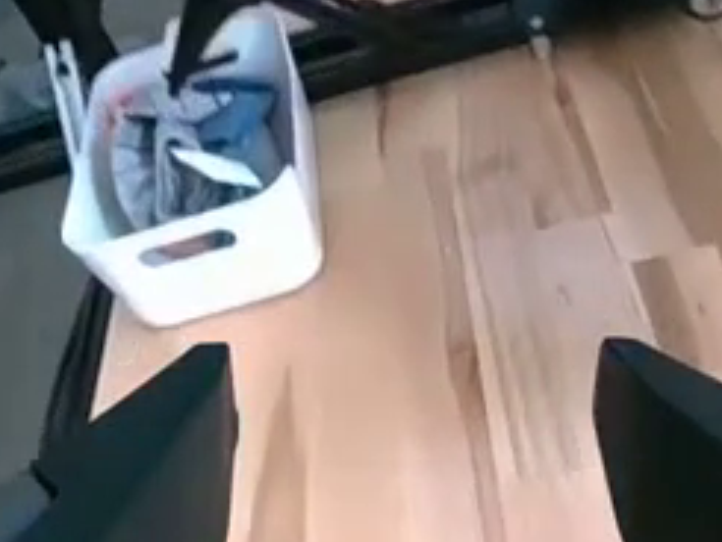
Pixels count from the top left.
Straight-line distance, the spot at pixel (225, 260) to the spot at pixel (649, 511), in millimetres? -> 466 millimetres
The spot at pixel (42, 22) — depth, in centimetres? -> The depth is 64.2 centimetres.
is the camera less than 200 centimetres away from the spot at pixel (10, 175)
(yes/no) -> Yes
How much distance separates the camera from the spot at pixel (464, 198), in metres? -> 0.583 metres or so.
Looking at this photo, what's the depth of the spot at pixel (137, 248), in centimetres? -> Looks like 53.2 centimetres.
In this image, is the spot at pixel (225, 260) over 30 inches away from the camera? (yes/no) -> No
